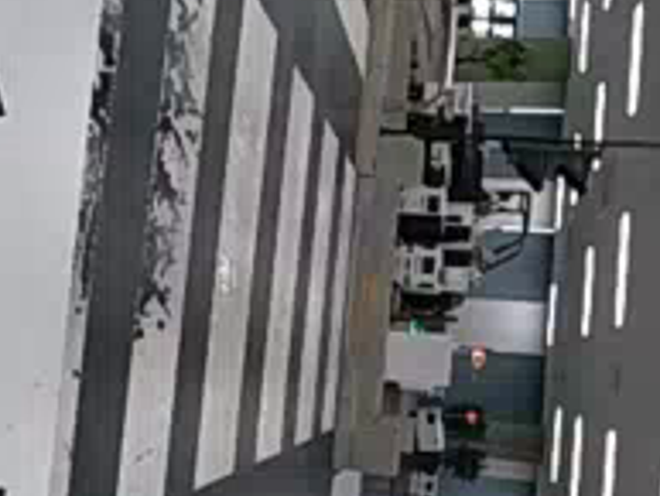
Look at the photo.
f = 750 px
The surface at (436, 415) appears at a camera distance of 12.98 m.
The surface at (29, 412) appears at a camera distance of 0.54 m.
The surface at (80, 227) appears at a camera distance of 2.05 m.
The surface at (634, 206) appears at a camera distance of 8.19 m.
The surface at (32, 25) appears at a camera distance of 0.53 m.
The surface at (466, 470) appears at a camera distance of 13.12 m.
